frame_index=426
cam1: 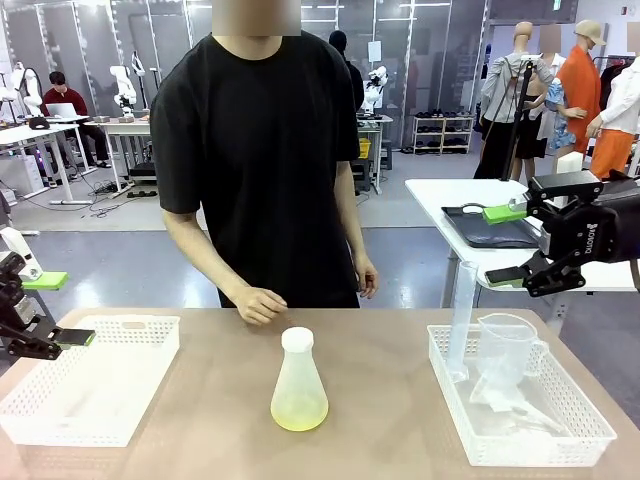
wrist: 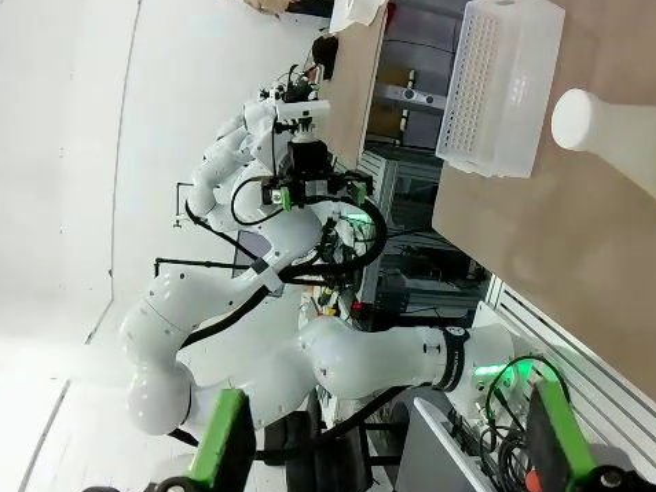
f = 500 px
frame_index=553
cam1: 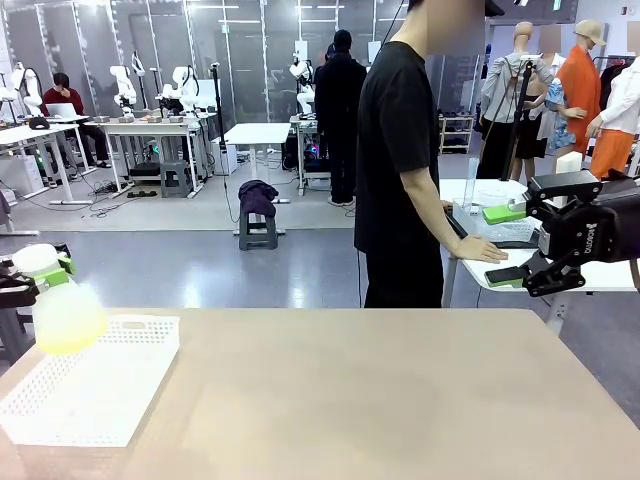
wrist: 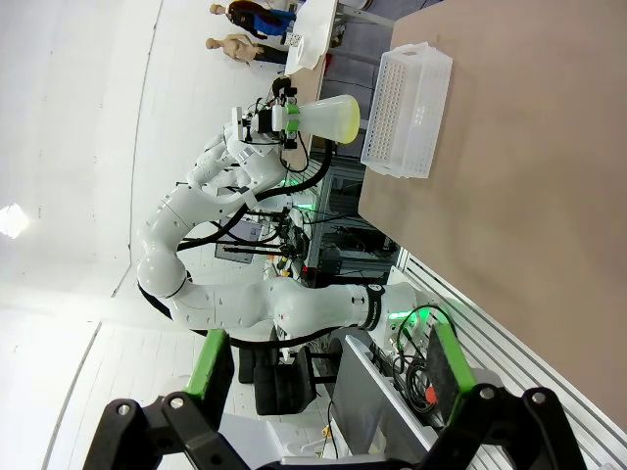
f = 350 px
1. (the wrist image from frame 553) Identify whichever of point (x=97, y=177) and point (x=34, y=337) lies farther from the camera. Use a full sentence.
Of the pair point (x=97, y=177) and point (x=34, y=337), the one farther out is point (x=97, y=177).
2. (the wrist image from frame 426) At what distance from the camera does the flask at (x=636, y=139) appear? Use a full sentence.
The flask at (x=636, y=139) sits 0.35m from the camera.
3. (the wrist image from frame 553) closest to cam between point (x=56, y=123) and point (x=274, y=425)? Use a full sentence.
In the depth comparison of point (x=56, y=123) and point (x=274, y=425), the closer one is point (x=274, y=425).
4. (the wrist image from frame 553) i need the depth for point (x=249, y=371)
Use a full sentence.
The z-distance from the camera to point (x=249, y=371) is 3.04m.
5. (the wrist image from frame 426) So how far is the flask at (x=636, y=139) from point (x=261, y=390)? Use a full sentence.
The flask at (x=636, y=139) and point (x=261, y=390) sit about 0.69m from each other.
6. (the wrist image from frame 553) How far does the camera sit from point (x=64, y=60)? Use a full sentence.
The photo places point (x=64, y=60) at a depth of 3.42m.
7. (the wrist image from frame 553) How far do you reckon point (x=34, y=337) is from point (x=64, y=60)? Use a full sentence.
The estimated distance from point (x=64, y=60) to point (x=34, y=337) is 3.49m.
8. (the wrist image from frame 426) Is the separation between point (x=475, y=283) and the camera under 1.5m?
No
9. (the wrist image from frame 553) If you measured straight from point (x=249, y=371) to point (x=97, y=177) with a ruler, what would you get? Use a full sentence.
Between point (x=249, y=371) and point (x=97, y=177), the distance is 3.27m.
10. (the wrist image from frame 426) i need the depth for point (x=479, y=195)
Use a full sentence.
From where the picture was taken, point (x=479, y=195) is about 0.85m away.
